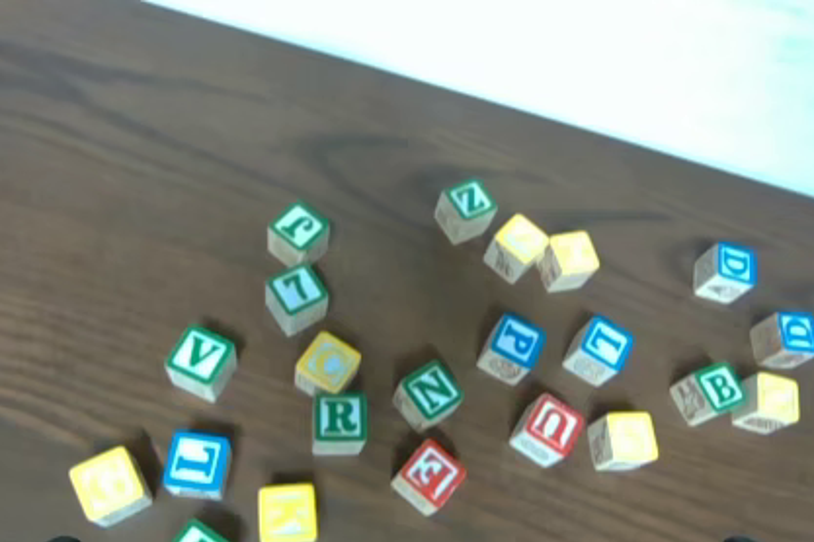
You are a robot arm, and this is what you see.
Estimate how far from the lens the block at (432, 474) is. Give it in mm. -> 364 mm
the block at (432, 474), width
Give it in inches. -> 1.2 in
